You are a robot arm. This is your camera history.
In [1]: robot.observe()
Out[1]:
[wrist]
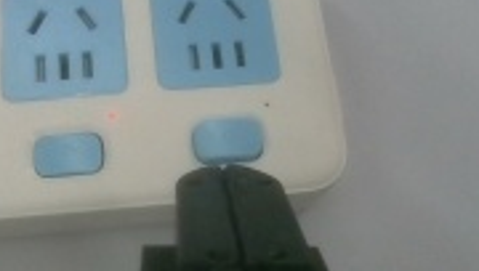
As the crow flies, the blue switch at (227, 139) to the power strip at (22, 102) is 5.5 cm.
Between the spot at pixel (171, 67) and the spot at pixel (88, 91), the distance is 2.3 cm.
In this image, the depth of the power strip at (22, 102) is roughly 14.9 cm.
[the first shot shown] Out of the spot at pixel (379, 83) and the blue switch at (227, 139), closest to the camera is the blue switch at (227, 139).
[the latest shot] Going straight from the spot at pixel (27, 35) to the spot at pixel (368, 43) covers 11.3 cm.
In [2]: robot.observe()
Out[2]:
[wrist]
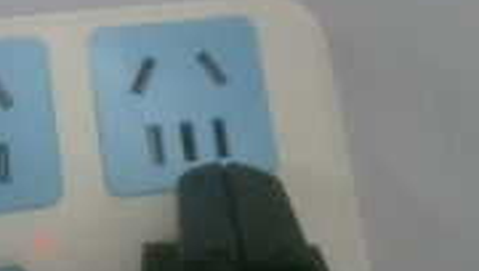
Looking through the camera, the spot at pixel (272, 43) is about 12.1 cm away.
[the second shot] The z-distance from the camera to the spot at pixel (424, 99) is 15.8 cm.
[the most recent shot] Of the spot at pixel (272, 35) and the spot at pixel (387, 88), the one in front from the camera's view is the spot at pixel (272, 35).
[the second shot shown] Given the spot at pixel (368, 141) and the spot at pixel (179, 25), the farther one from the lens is the spot at pixel (368, 141).
